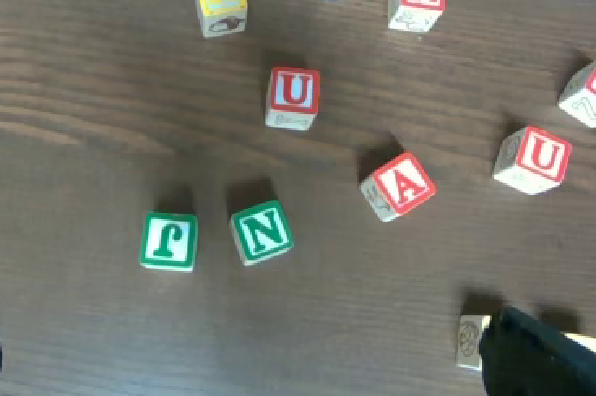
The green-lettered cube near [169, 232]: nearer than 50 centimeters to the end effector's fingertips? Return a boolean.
True

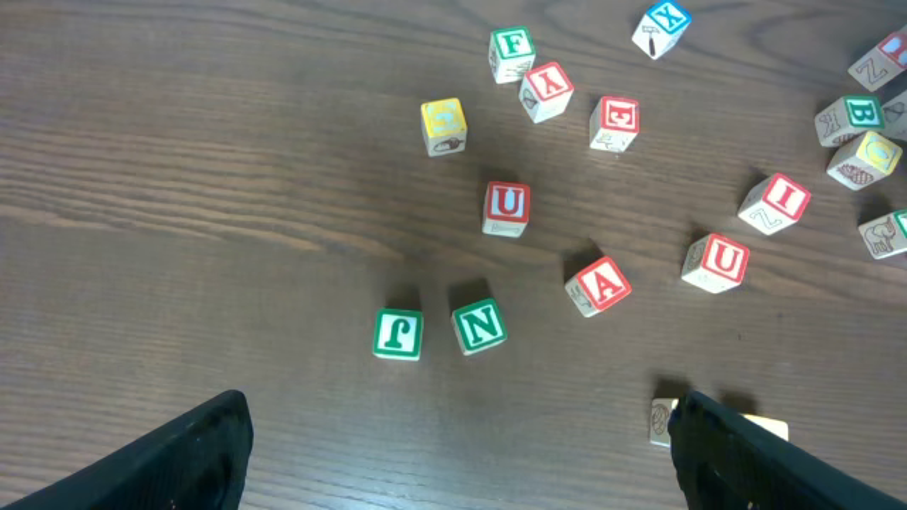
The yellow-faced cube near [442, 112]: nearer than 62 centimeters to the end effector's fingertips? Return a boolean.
True

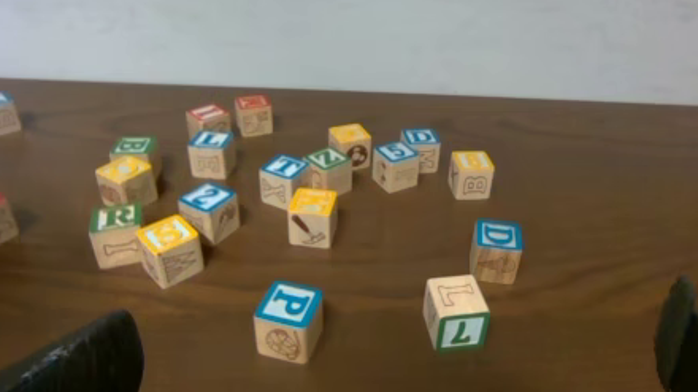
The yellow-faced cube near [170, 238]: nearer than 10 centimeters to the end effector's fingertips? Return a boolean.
False

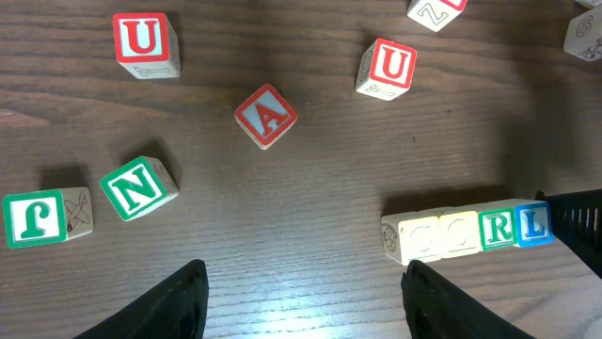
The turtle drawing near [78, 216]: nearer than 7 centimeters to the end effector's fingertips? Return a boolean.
False

